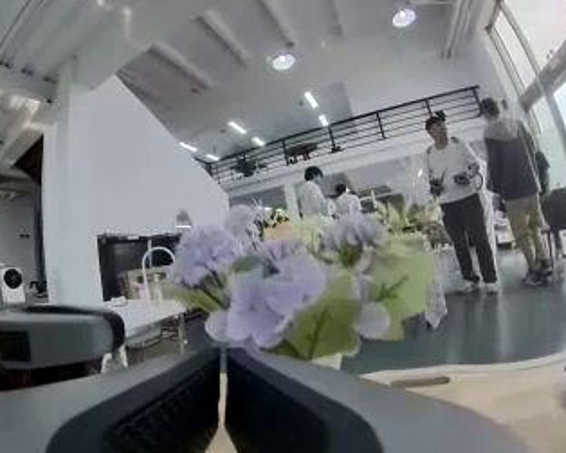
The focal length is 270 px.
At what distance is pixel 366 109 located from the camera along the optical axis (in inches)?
255.39

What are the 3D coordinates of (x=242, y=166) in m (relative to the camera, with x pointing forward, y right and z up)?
(7.175, -1.068, 1.611)

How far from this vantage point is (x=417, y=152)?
5.985 m

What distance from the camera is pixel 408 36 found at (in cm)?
582.2

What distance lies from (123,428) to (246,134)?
305.02 inches

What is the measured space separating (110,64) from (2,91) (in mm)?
1100

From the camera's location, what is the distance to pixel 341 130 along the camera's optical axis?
22.482ft

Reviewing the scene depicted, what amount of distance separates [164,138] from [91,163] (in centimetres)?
232.9

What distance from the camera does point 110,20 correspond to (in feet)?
4.989

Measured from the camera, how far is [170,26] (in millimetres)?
1476

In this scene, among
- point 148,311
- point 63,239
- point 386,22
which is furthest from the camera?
point 386,22

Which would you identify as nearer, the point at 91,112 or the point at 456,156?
the point at 91,112

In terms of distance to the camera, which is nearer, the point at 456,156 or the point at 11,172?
the point at 456,156

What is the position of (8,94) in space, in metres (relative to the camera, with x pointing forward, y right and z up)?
(1.746, -2.755, 1.380)

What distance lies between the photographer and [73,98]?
1731 mm

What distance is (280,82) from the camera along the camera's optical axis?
676.9 cm

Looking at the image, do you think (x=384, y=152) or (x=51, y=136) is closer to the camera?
(x=51, y=136)

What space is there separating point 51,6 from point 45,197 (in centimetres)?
188.8

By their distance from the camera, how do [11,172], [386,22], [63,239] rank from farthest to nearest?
1. [386,22]
2. [11,172]
3. [63,239]

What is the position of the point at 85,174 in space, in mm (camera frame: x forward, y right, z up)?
(1829, -1591, 430)

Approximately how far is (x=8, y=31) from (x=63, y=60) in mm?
582

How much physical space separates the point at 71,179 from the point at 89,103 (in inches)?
30.31

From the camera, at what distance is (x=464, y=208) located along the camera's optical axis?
228.5 centimetres
